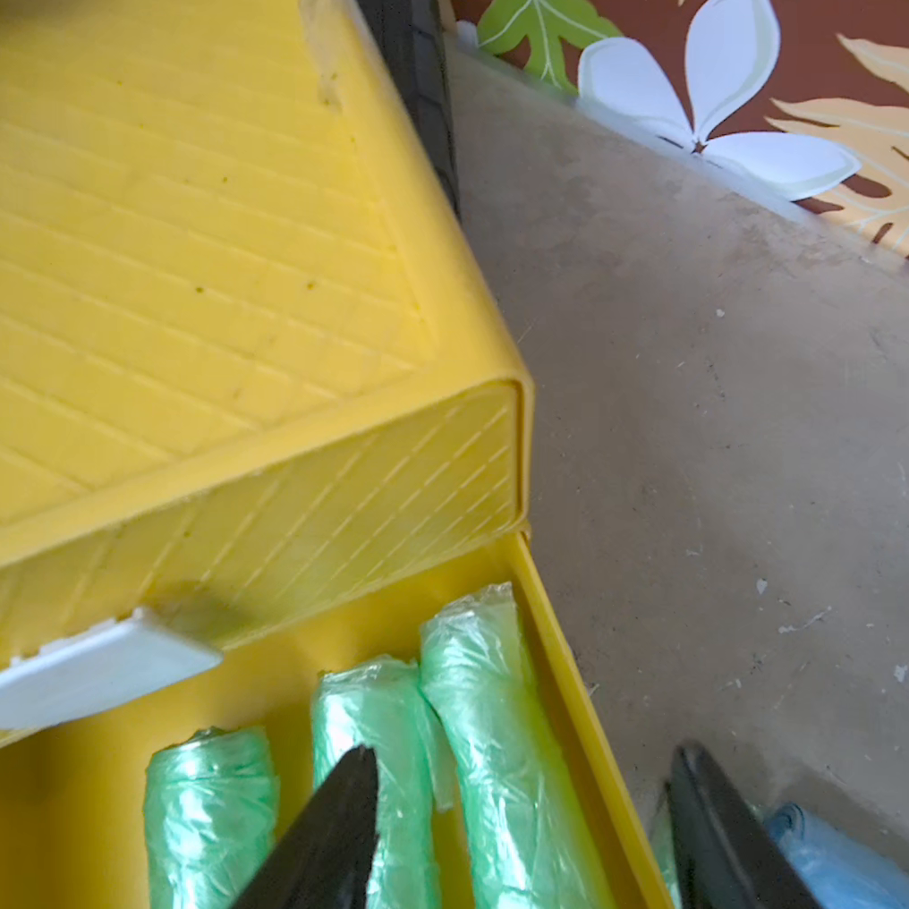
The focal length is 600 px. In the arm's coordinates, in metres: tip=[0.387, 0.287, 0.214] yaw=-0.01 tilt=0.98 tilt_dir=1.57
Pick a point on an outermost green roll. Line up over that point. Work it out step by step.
Outermost green roll: pixel (507, 739)
Going straight down, the gripper lands at: (523, 792)
Offset right in the image ~ -0.005 m
Offset up in the image ~ 0.013 m
Image right, in the arm's axes = (cos(yaw), sin(yaw)) = (cos(-0.01), sin(-0.01)) = (1.000, -0.010)
Image up, in the arm's axes = (-sin(yaw), cos(yaw)) = (0.010, 1.000)
Move = offset right * image right + offset up * image up = -0.005 * (1.000, -0.010) + 0.013 * (0.010, 1.000) = (-0.005, 0.013) m
New position = tip + move = (0.387, 0.287) + (-0.005, 0.013) = (0.382, 0.300) m
Distance to move = sqrt((-0.005)**2 + 0.013**2) = 0.014 m
Lined up already (within 0.02 m)? 0.014 < 0.02, so yes
